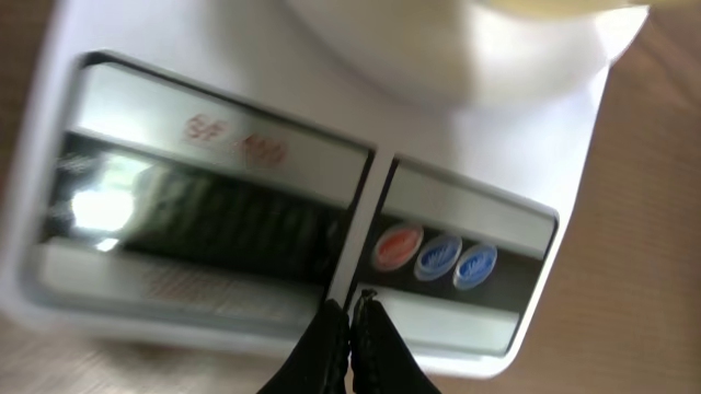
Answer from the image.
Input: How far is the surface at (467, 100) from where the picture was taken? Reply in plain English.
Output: From where the picture was taken, the surface at (467, 100) is about 93 millimeters away.
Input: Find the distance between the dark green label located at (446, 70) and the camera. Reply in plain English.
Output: I don't see the dark green label anywhere in the frame.
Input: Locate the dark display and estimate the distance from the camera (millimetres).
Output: (197, 213), 82 millimeters
